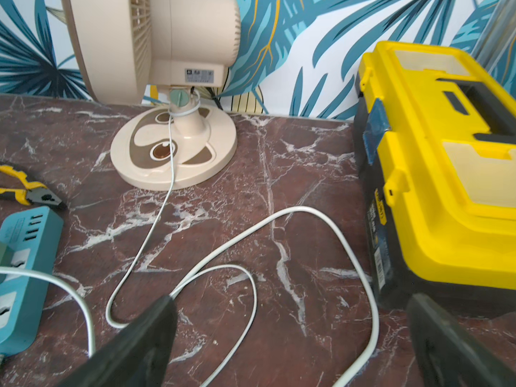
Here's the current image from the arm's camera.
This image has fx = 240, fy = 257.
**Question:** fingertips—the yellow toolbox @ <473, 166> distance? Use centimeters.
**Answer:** Close to 20.2 cm.

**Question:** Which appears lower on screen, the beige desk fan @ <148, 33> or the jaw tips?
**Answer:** In the photo, the jaw tips appear lower than the beige desk fan @ <148, 33>.

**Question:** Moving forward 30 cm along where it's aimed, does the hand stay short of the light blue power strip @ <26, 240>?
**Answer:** no

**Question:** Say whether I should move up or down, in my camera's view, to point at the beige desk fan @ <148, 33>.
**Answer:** Up, in the camera frame.

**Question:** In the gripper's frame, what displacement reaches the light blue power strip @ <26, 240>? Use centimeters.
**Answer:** The fingertips will meet the light blue power strip @ <26, 240> after a gripper-frame move of 32.7 cm to the left, 11.6 cm down and 16.1 cm forward.

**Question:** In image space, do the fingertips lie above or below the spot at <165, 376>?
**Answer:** In the image, the fingertips are above the spot at <165, 376>.

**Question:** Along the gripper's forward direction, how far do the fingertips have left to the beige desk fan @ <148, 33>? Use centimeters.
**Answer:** The beige desk fan @ <148, 33>: 24.7 cm.

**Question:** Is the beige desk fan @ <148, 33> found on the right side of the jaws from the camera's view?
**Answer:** no

